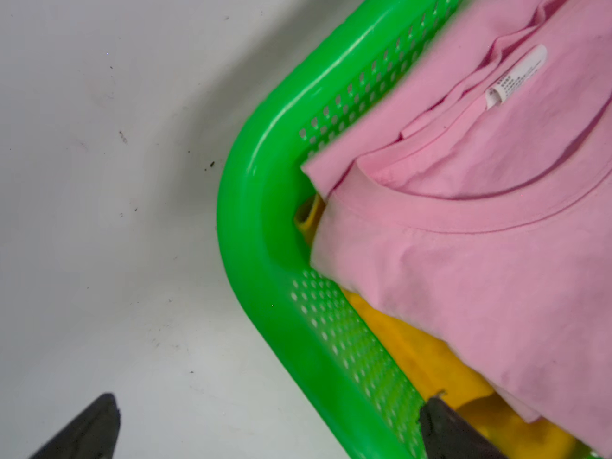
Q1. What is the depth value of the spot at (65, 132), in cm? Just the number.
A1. 24.4

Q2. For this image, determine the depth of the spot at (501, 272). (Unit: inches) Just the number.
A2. 7.4

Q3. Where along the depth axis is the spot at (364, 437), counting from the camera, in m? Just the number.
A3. 0.134

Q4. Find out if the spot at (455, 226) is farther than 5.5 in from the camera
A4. yes

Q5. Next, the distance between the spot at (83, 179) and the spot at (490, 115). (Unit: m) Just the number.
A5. 0.295

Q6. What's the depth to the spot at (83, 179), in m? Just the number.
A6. 0.240

